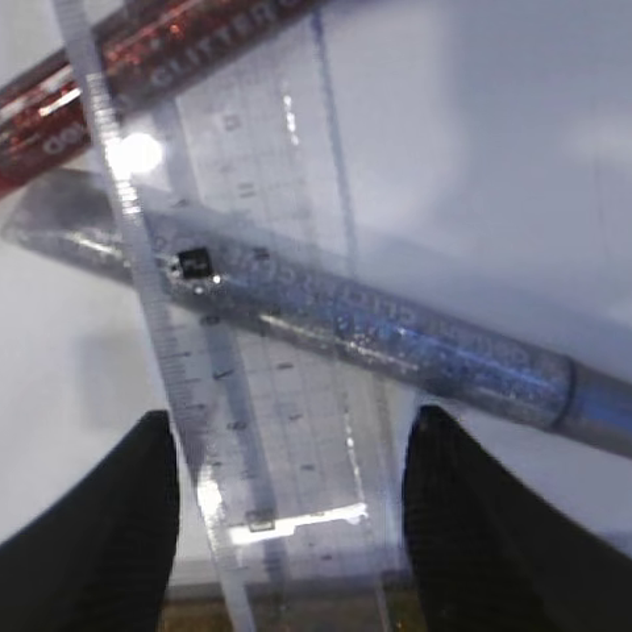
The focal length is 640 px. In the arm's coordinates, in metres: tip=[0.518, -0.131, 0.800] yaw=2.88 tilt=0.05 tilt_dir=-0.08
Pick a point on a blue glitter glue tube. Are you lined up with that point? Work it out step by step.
Blue glitter glue tube: at (396, 324)
Going straight down, the gripper lands at: (287, 426)
Gap right in the image ≈ 0.019 m
Gap up in the image ≈ 0.024 m
Image right, in the arm's axes = (cos(yaw), sin(yaw)) = (cos(2.88), sin(2.88)) = (-0.966, 0.259)
Image up, in the arm's axes = (-sin(yaw), cos(yaw)) = (-0.259, -0.966)
Move = gap right * image right + gap up * image up = 0.019 * (-0.966, 0.259) + 0.024 * (-0.259, -0.966) = (-0.025, -0.018) m
New position = tip + move = (0.518, -0.131) + (-0.025, -0.018) = (0.493, -0.149) m
Distance to move = sqrt((-0.025)^2 + (-0.018)^2) = 0.031 m
Lined up (within 0.02 m)? 0.031 >= 0.02, so no
